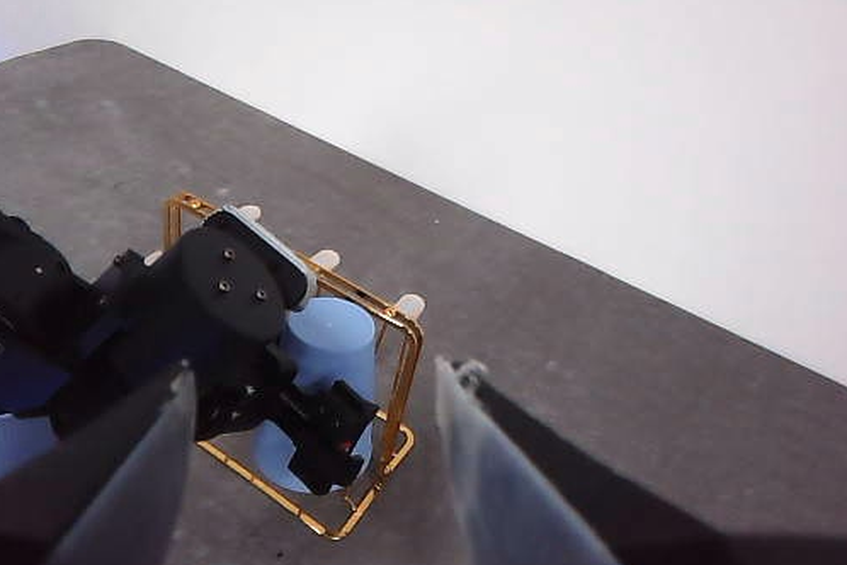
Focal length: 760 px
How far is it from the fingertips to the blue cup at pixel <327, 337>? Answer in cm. The blue cup at pixel <327, 337> is 27.7 centimeters away.
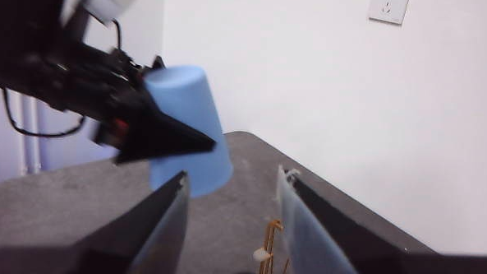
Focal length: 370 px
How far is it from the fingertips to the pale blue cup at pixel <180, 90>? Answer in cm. The pale blue cup at pixel <180, 90> is 22.0 centimeters away.
